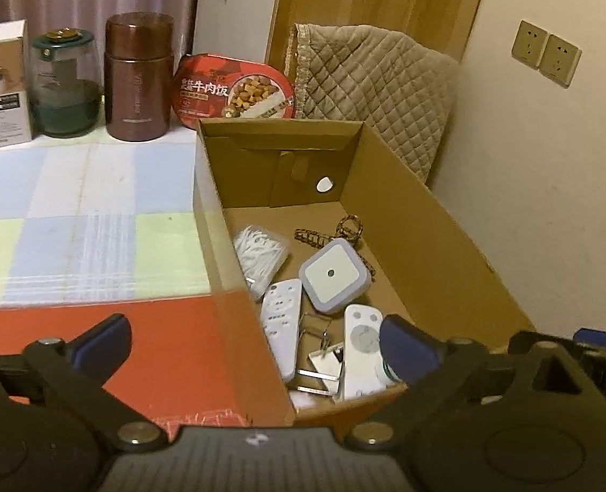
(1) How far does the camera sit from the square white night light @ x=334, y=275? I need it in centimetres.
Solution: That's 40.7cm.
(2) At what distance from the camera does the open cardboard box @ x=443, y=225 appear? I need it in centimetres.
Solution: Somewhere near 38.0cm.
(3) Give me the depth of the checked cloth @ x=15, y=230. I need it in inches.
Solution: I'd say 15.4in.
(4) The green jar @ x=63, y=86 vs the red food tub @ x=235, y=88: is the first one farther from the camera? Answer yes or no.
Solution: No.
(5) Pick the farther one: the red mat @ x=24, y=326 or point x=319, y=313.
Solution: Probably point x=319, y=313.
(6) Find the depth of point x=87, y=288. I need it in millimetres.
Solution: It's about 368mm away.
